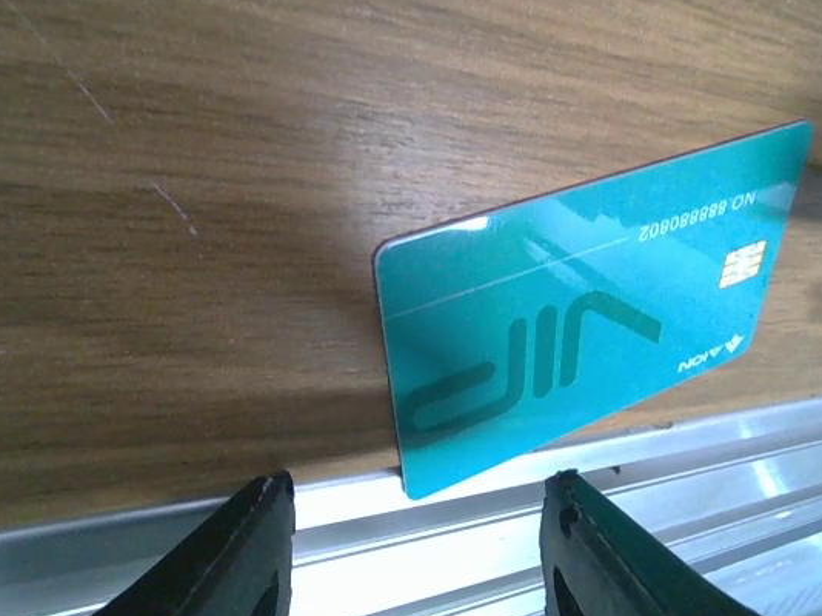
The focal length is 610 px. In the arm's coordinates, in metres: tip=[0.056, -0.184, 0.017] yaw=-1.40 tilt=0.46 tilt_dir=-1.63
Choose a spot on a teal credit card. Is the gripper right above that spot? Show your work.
Teal credit card: at (541, 313)
Spot straight below the gripper: (385, 463)
Offset right in the image ≈ 0.028 m
Offset up in the image ≈ 0.023 m
Image right, in the arm's axes = (cos(yaw), sin(yaw)) = (cos(-1.40), sin(-1.40)) = (0.170, -0.985)
Image up, in the arm's axes = (-sin(yaw), cos(yaw)) = (0.985, 0.170)
Move = offset right * image right + offset up * image up = 0.028 * (0.170, -0.985) + 0.023 * (0.985, 0.170) = (0.027, -0.024) m
Target = tip + move = (0.056, -0.184) + (0.027, -0.024) = (0.083, -0.208) m
Length of the move = sqrt(0.027^2 + (-0.024)^2) = 0.036 m
Lined up (within 0.02 m)? 0.036 >= 0.02, so no
